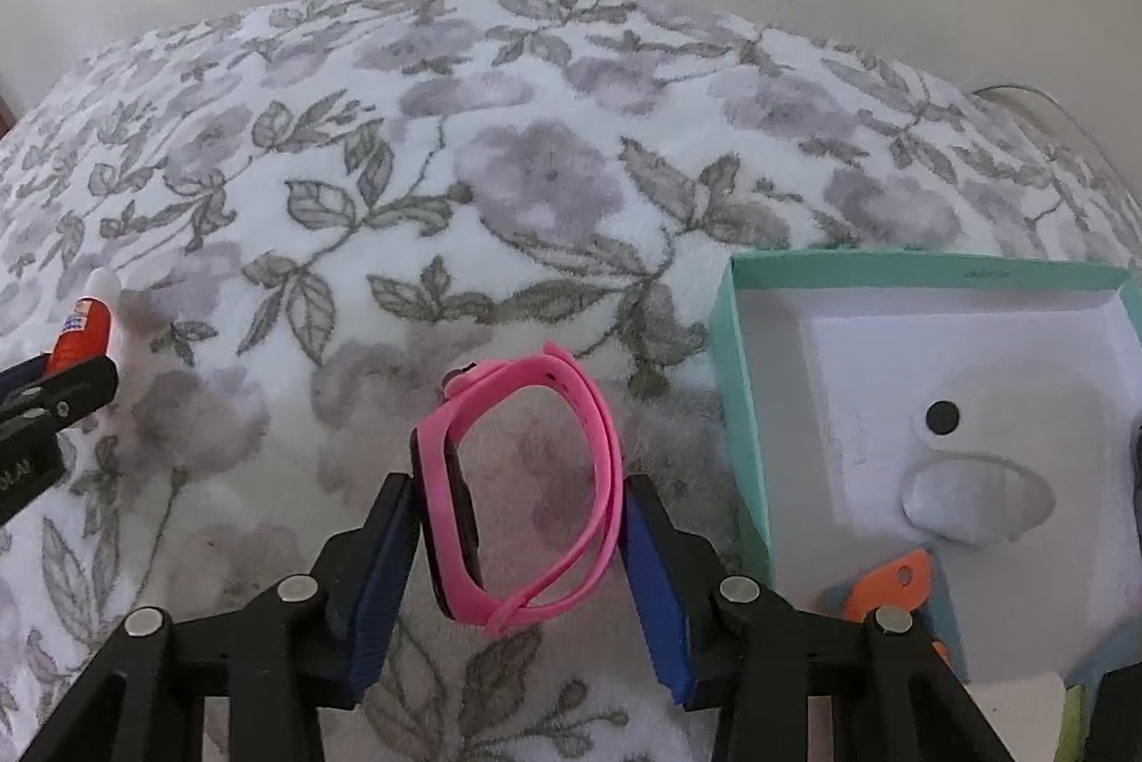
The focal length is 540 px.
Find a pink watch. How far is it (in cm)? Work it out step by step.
Pixel: (475, 390)
Edge pixels: (422, 507), (622, 469)
Size in pixels = √((622 - 422)² + (507 - 469)²) = 204 px
Actual size ≈ 4.5 cm
Distance = focal length · actual size / size in pixels = 540 · 4.5 / 204 = 11.9 cm
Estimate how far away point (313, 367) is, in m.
0.17
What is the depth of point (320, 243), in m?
0.20
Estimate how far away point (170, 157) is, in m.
0.27
